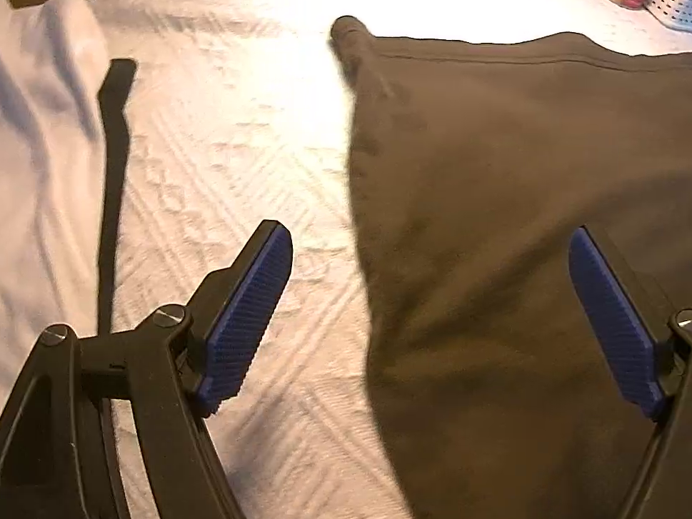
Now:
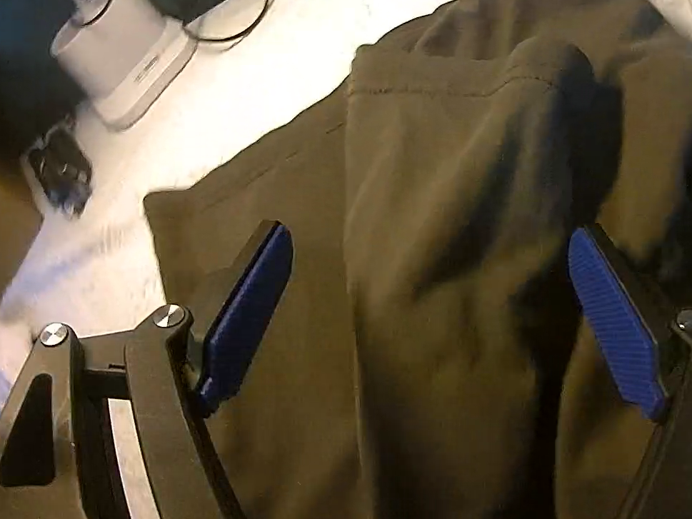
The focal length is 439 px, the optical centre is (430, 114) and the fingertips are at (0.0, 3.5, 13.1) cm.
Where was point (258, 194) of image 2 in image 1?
[447, 71]
